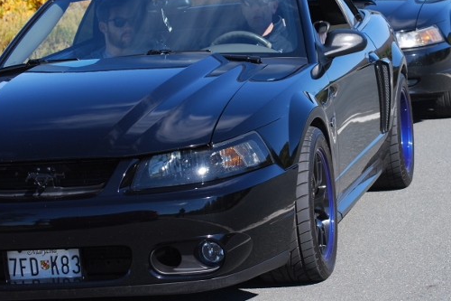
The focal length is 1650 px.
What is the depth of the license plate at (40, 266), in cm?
612.0
